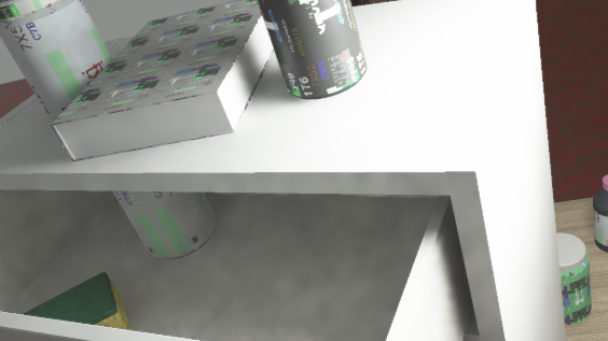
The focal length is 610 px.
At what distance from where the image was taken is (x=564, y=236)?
35.38 inches

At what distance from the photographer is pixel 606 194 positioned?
96.6 centimetres

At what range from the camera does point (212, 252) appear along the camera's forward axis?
1.923 feet

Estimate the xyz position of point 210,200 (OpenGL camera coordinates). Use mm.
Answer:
(-100, -33, -664)

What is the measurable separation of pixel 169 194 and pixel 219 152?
0.132 m

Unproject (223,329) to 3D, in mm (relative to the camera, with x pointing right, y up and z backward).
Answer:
(-65, -129, -496)

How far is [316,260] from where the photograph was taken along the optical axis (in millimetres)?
531

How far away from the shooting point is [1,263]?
1.992ft

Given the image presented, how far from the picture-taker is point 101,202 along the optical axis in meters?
0.718

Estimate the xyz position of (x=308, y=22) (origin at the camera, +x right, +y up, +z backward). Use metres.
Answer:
(0.004, 0.104, -0.429)

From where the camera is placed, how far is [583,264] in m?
0.865

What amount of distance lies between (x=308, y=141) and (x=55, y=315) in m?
0.277

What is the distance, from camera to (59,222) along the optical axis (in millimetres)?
667

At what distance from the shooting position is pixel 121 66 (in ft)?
1.827
